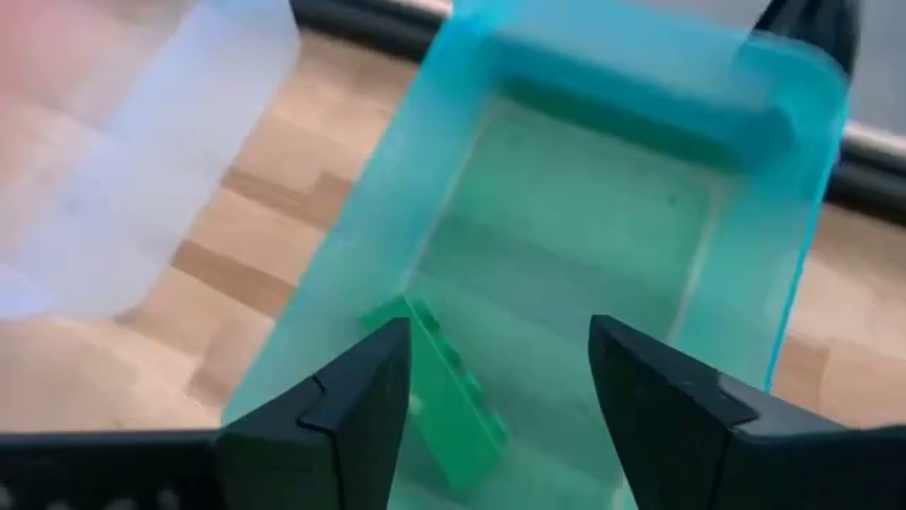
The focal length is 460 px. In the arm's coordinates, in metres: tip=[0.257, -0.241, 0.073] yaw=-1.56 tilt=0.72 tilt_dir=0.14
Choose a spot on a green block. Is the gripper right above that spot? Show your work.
Green block: pixel (463, 431)
Going straight down, the gripper lands at: (512, 371)
Offset right in the image ≈ -0.015 m
Offset up in the image ≈ -0.022 m
Image right, in the arm's axes = (cos(yaw), sin(yaw)) = (cos(-1.56), sin(-1.56)) = (0.011, -1.000)
Image up, in the arm's axes = (-sin(yaw), cos(yaw)) = (1.000, 0.011)
Move = offset right · image right + offset up · image up = -0.015 · (0.011, -1.000) + (-0.022) · (1.000, 0.011) = (-0.022, 0.015) m
Target = tip + move = (0.257, -0.241) + (-0.022, 0.015) = (0.235, -0.226) m
Length of the move = √((-0.022)² + 0.015²) = 0.027 m
Lined up (within 0.02 m)? 0.027 ≥ 0.02, so no
